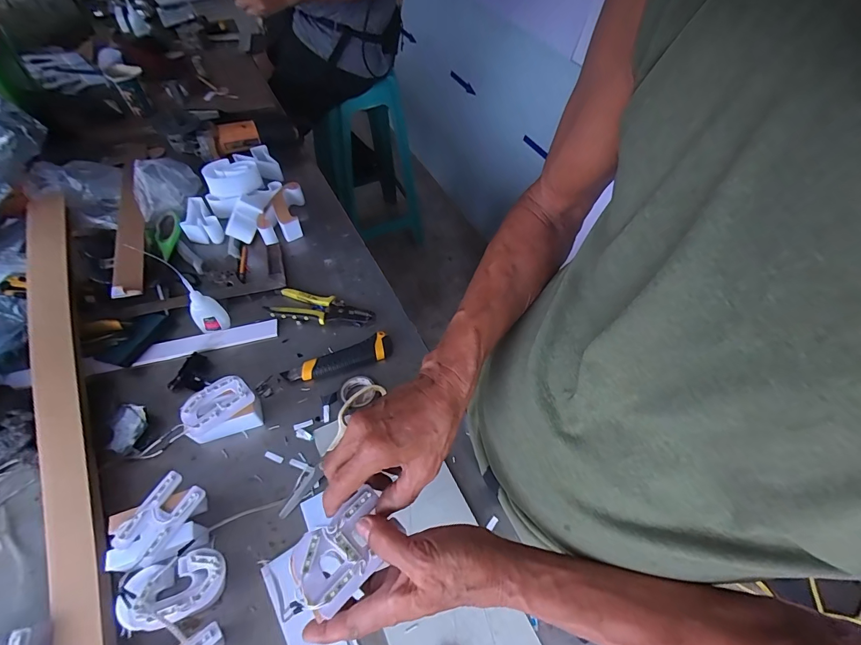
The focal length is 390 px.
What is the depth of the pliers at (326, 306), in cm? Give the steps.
Edges: (269, 306), (367, 323)
Physical span parallel to the image plane ≈ 16.2 cm
Span in the image = √((367 - 269)² + (323 - 306)²) = 99 px
Distance from the camera = focal length × physical span / span in the image = 390 × 16.2 / 99 = 63.8 cm
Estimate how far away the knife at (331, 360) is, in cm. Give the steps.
Edges: (287, 381), (390, 338)
Physical span parallel to the image plane ≈ 16.4 cm
Span in the image = √((390 - 287)² + (381 - 338)²) = 112 px
Distance from the camera = focal length × physical span / span in the image = 390 × 16.4 / 112 = 57.1 cm
